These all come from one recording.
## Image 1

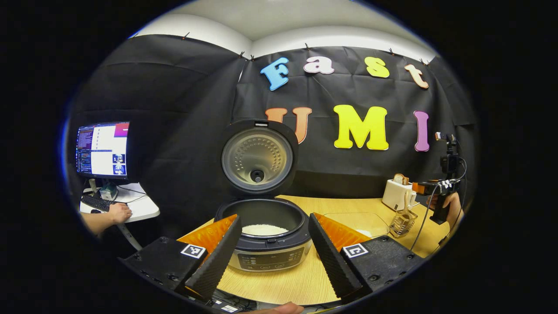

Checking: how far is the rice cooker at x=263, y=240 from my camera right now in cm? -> 20.1 centimetres
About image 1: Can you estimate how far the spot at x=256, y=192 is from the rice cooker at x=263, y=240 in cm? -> 18.7 centimetres
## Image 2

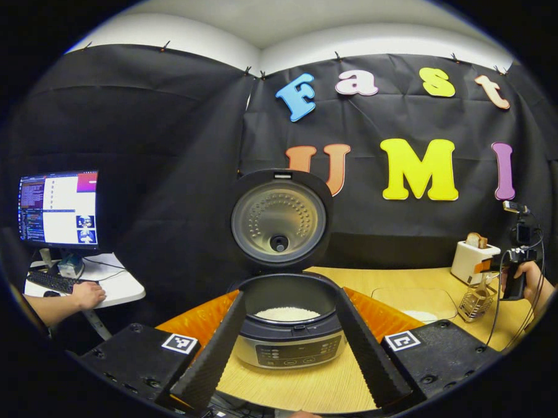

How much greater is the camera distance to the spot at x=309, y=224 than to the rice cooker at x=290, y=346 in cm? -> 21.5 centimetres
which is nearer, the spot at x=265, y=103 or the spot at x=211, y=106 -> the spot at x=211, y=106
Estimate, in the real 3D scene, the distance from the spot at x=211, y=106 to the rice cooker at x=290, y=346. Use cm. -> 114.0 centimetres
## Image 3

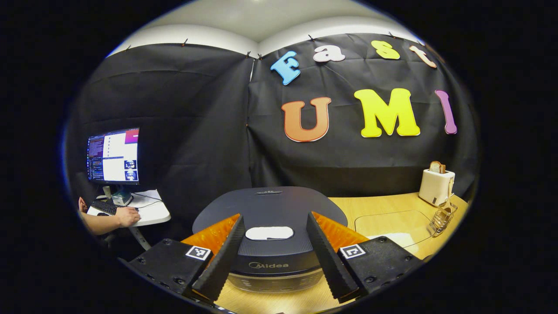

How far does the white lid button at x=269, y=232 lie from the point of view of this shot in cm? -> 13.2 centimetres
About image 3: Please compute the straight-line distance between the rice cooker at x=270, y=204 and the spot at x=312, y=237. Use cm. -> 10.5 centimetres
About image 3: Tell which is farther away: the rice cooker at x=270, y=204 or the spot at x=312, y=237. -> the rice cooker at x=270, y=204
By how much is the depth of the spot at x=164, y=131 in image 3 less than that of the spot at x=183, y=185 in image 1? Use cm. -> 14.0 centimetres
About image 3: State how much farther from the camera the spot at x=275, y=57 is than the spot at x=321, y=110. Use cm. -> 15.5 centimetres
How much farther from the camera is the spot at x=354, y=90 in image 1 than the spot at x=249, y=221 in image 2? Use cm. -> 24.7 centimetres
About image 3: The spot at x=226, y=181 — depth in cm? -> 85.1 centimetres
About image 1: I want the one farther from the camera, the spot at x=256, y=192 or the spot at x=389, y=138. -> the spot at x=389, y=138
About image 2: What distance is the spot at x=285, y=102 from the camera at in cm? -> 95.2 centimetres
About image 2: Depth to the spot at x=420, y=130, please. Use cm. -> 58.2 centimetres
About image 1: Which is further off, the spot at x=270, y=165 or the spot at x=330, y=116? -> the spot at x=330, y=116
